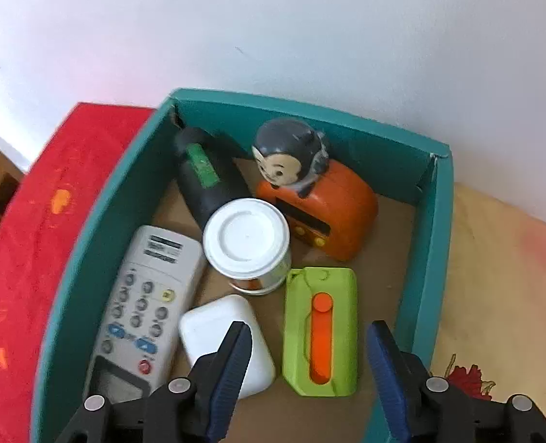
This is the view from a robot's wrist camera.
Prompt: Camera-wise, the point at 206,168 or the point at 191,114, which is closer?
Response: Of the point at 191,114 and the point at 206,168, the one nearer the lens is the point at 206,168.

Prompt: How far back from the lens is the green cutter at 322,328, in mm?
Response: The distance from the camera to the green cutter at 322,328 is 147 millimetres.

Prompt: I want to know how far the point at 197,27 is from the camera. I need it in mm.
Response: The distance from the camera to the point at 197,27 is 166 millimetres.

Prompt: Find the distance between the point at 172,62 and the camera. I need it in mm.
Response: The camera sees the point at 172,62 at a depth of 203 millimetres.

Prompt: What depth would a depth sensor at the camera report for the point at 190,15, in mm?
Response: The point at 190,15 appears at a camera distance of 158 millimetres.

